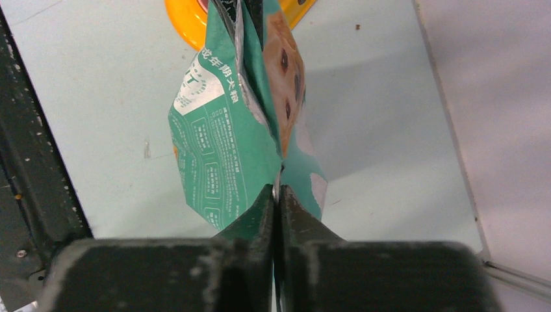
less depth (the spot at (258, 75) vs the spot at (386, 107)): The spot at (258, 75)
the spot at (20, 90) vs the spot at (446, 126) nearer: The spot at (20, 90)
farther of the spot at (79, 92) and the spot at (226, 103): The spot at (79, 92)
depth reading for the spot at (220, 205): 23.7 centimetres
